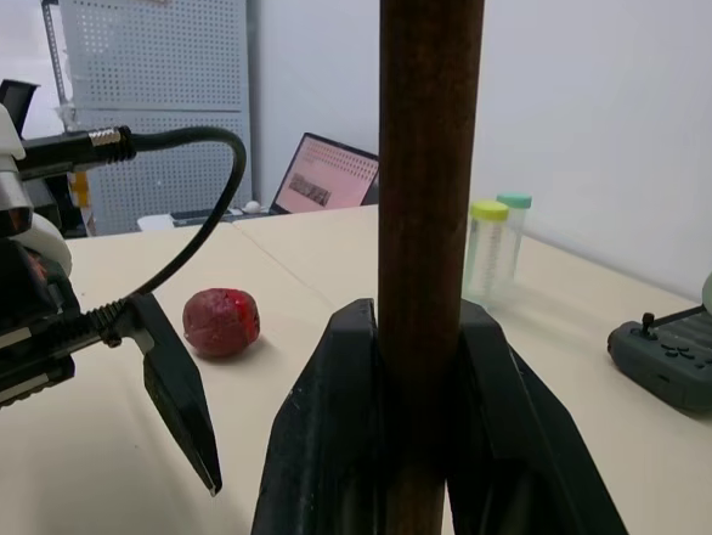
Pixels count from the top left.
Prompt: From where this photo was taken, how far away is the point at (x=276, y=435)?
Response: 6 cm

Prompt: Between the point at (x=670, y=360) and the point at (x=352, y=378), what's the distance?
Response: 37 cm

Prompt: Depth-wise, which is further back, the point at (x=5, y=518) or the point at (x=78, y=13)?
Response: the point at (x=78, y=13)

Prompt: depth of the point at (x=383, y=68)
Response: 6 cm

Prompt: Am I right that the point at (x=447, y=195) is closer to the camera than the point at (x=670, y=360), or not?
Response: yes

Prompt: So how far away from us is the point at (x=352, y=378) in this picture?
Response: 7 cm

